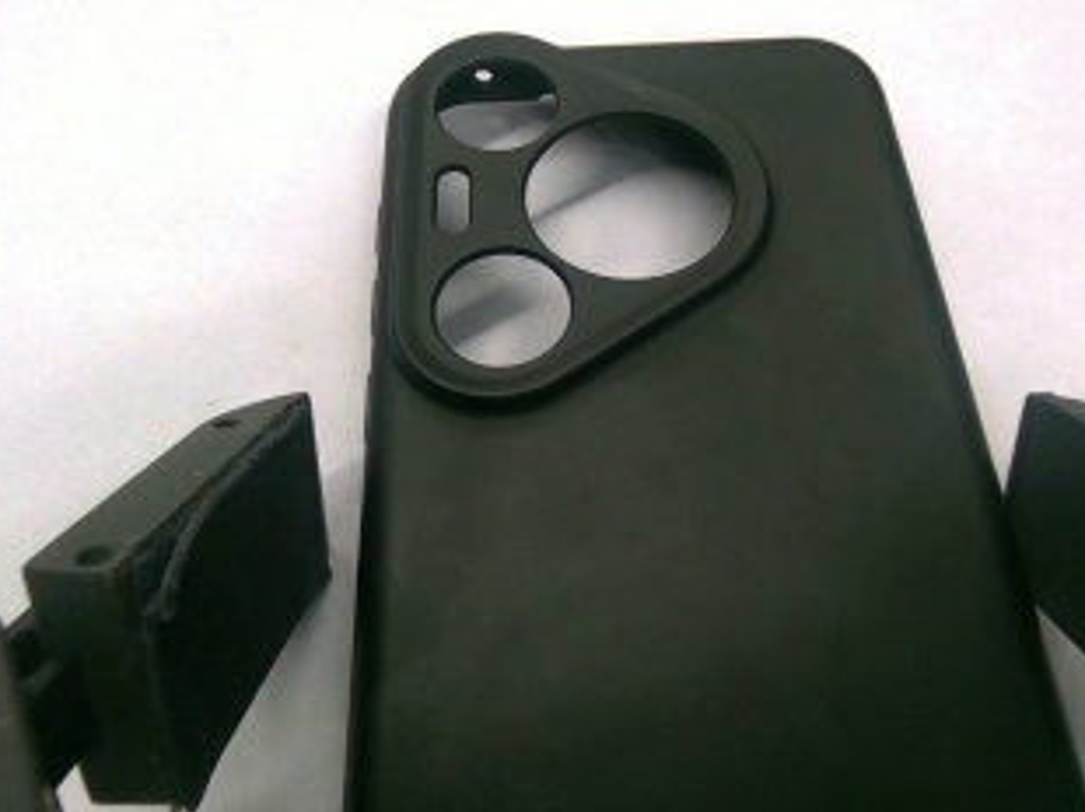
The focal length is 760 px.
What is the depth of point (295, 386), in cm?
10.8
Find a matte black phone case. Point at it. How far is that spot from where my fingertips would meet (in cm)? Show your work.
Where the fingertips would meet: at (645, 470), depth ≈ 11.4 cm
Matte black phone case: at (698, 638), depth ≈ 8.2 cm
Ahead = object depth - fingertip depth = 8.2 - 11.4 = -3.2 cm
Right of the fingertips ≈ 0.3 cm
Down from the fingertips ≈ 1.6 cm
Total distance = √(ahead² + right² + down²) = √((-3.2)² + 0.3² + 1.6²) = 3.6 cm
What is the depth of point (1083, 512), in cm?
7.4
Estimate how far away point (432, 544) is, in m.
0.087
